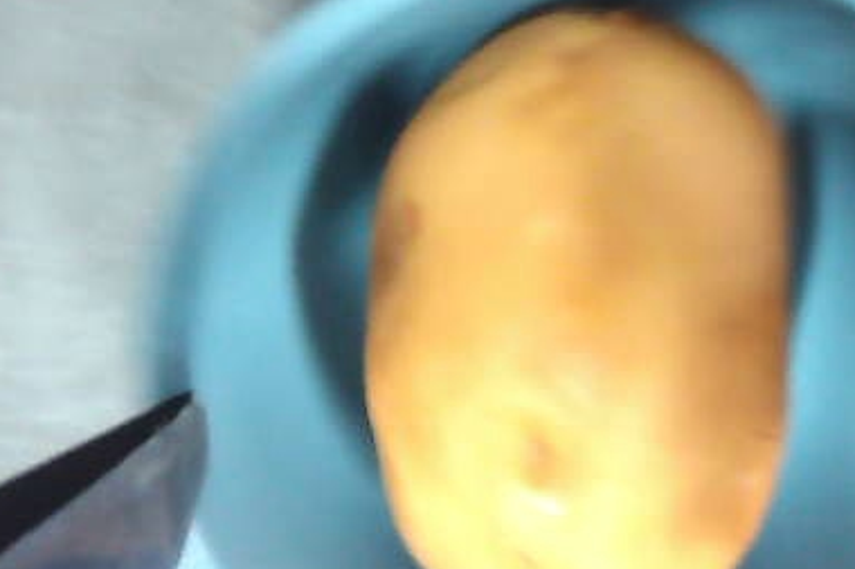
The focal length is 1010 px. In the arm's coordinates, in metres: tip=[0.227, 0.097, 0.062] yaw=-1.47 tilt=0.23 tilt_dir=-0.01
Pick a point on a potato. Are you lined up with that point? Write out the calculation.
Potato: at (579, 306)
Going straight down, the gripper lands at: (572, 412)
Offset right in the image ~ 0.000 m
Offset up in the image ~ 0.014 m
Image right, in the arm's axes = (cos(yaw), sin(yaw)) = (cos(-1.47), sin(-1.47)) = (0.101, -0.995)
Image up, in the arm's axes = (-sin(yaw), cos(yaw)) = (0.995, 0.101)
Move = offset right * image right + offset up * image up = 0.000 * (0.101, -0.995) + 0.014 * (0.995, 0.101) = (0.014, 0.001) m
New position = tip + move = (0.227, 0.097) + (0.014, 0.001) = (0.241, 0.098) m
Distance to move = sqrt(0.014**2 + 0.001**2) = 0.014 m
Lined up (within 0.02 m)? 0.014 < 0.02, so yes
